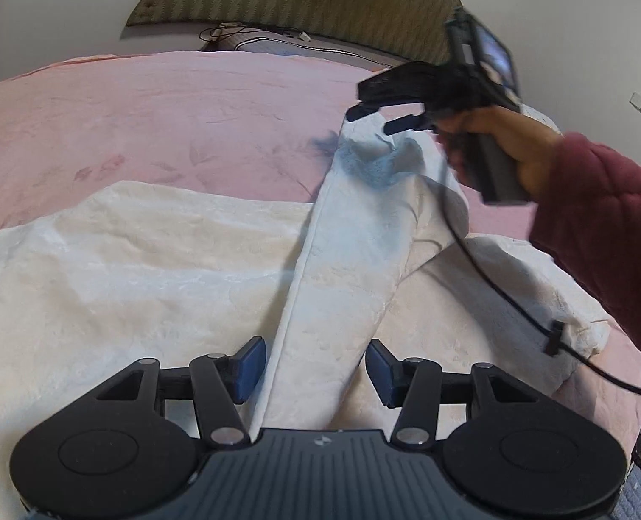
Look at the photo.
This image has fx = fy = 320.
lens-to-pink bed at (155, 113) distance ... 298 mm
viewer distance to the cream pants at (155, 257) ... 164 mm
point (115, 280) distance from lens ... 145 mm
